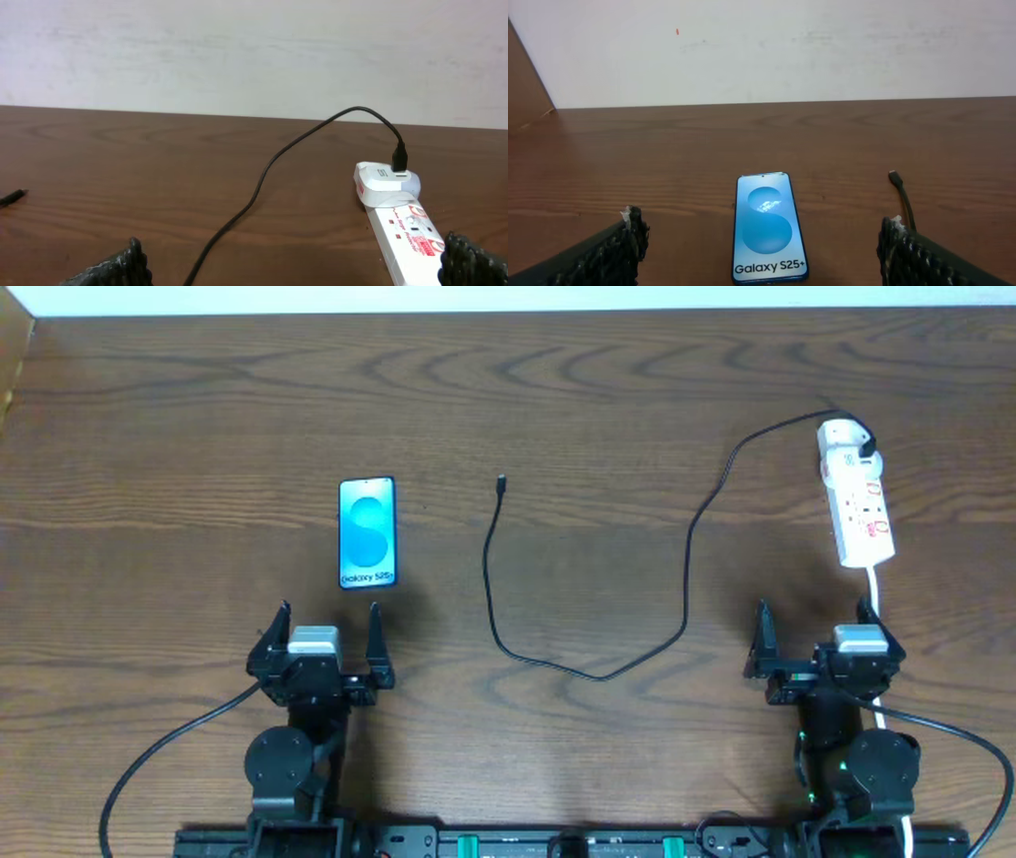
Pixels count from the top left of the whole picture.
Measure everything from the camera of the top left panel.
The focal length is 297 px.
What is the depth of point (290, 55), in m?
0.558
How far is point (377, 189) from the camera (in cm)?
33.3
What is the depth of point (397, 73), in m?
0.574
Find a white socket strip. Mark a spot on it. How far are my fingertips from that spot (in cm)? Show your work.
Where the fingertips would meet: at (288, 271), depth ≈ 9.5 cm
White socket strip: at (408, 241), depth ≈ 29.9 cm
Ahead = object depth - fingertip depth = 29.9 - 9.5 = 20.4 cm
Right of the fingertips ≈ 12.1 cm
Down from the fingertips ≈ 4.5 cm
Distance = sqrt(ahead^2 + right^2 + down^2) = sqrt(20.4^2 + 12.1^2 + 4.5^2) = 24.1 cm
